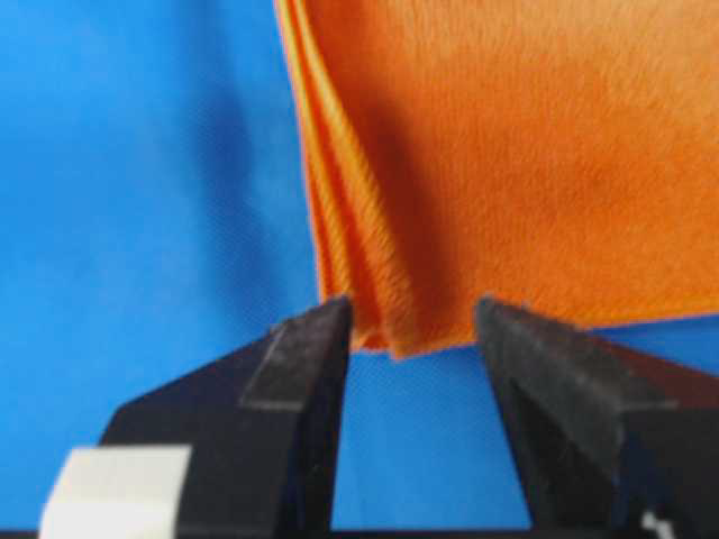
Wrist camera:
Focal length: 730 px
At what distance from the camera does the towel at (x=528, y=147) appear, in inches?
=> Somewhere near 7.8 in.
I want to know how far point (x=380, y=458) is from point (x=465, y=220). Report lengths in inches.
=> About 2.8 in.
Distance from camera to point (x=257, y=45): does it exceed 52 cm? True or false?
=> false
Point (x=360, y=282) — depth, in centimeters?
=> Around 19.2 cm.
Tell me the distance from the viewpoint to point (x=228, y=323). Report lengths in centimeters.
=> Somewhere near 21.1 cm.
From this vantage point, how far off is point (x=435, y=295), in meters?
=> About 0.197 m from the camera.
